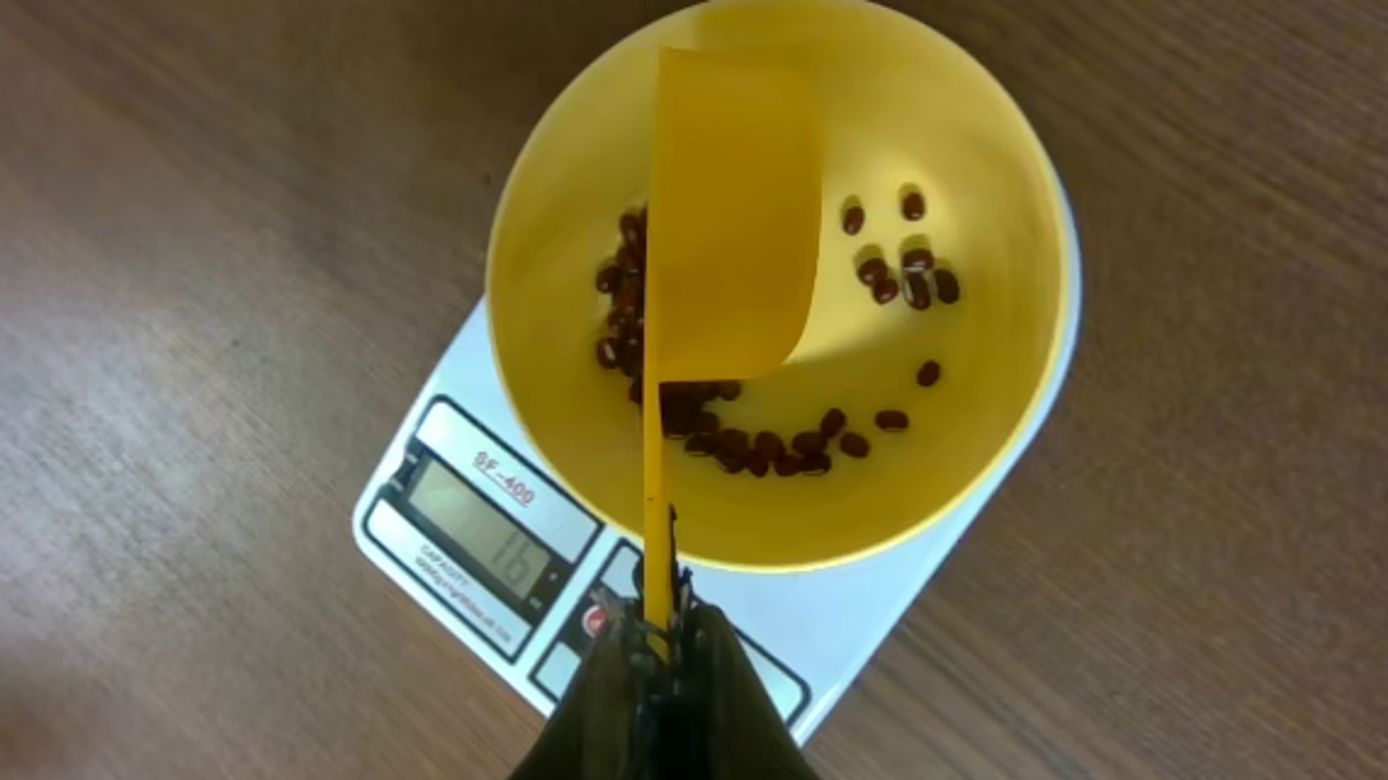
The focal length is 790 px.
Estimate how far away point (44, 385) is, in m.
0.312
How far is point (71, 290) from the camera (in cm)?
31.2
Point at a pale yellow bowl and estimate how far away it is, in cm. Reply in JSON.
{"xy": [924, 132], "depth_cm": 18.0}
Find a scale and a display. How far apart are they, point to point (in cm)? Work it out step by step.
Scale: pixel (477, 535), depth ≈ 24.3 cm
Display: pixel (446, 499), depth ≈ 24.6 cm
Offset across the image ≈ 1.5 cm
Depth offset = 24.6 − 24.3 = 0.3 cm
Distance = √(offset across the image² + depth offset²) = √(1.5² + 0.3²) = 1.5 cm
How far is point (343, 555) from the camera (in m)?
0.274
